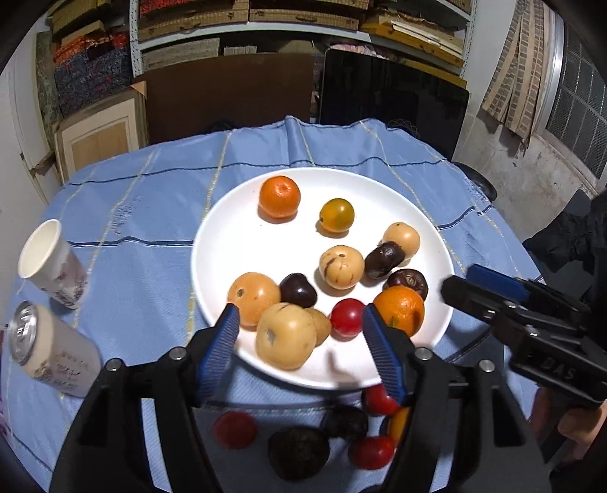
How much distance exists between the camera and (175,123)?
90.6 centimetres

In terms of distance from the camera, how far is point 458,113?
105.3 centimetres

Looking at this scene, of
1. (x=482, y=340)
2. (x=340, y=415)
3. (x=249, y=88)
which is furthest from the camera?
(x=249, y=88)

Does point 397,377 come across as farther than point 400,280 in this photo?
No

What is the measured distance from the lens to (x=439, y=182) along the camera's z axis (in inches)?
14.38

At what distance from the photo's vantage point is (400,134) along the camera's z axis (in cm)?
49.0

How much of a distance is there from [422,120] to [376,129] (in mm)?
962

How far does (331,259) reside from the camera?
19.2 cm

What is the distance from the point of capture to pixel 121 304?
18.2 cm

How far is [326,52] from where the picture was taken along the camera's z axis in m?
0.769

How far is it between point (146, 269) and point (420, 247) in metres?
0.306

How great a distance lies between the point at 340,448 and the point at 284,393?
64 mm

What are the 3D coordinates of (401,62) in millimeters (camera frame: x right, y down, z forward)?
(589, -1090, 926)

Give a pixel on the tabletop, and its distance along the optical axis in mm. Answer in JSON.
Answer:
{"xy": [133, 212], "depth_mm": 266}

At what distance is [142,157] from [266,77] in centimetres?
83.0

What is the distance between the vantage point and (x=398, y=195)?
270 millimetres

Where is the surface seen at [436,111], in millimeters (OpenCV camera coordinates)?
(813, -827, 1036)

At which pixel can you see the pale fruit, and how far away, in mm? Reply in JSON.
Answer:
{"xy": [285, 335], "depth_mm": 135}

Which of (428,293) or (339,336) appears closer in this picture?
(339,336)

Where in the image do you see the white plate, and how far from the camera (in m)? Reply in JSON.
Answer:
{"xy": [235, 228], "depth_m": 0.241}
